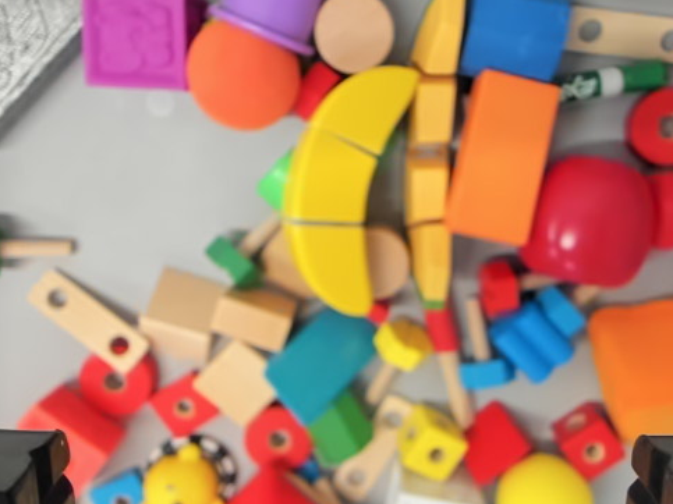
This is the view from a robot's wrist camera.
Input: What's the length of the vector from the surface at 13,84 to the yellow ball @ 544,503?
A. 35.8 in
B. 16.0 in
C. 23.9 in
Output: B. 16.0 in
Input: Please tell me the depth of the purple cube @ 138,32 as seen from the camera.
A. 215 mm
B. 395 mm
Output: B. 395 mm
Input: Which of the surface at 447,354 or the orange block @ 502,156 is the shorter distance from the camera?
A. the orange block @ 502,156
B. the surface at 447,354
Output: A. the orange block @ 502,156
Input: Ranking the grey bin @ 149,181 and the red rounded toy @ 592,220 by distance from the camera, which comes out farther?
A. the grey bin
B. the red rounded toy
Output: A. the grey bin
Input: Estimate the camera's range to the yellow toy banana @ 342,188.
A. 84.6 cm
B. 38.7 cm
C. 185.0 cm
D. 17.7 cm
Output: B. 38.7 cm
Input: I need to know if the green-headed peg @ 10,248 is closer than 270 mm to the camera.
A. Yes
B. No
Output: B. No
